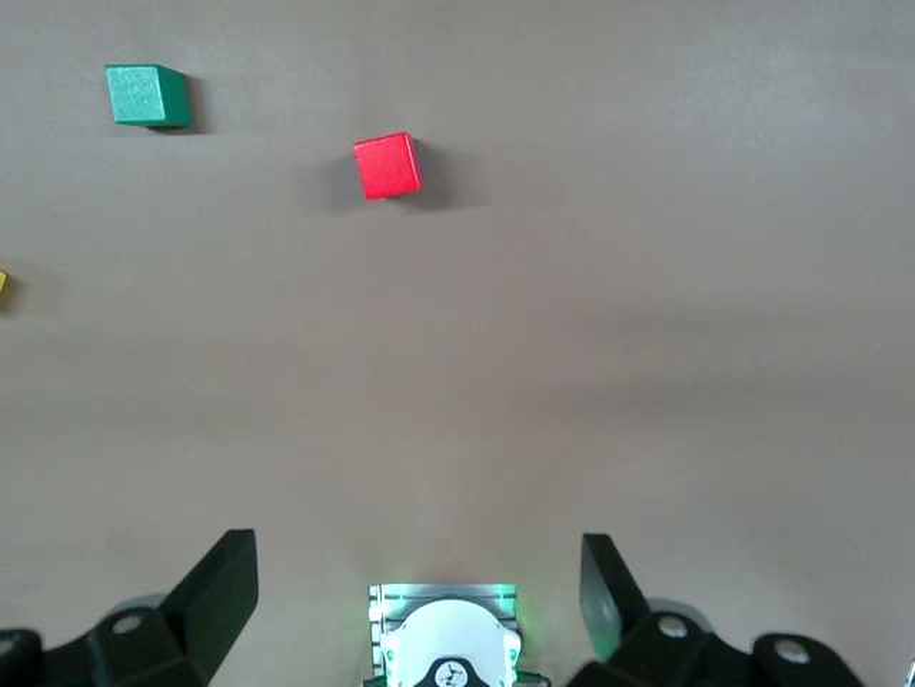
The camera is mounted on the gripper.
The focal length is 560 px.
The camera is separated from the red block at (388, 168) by 0.520 m.
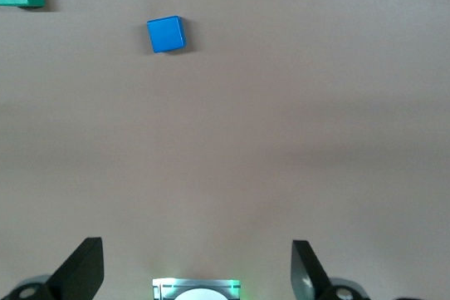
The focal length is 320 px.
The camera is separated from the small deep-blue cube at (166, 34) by 0.504 m.
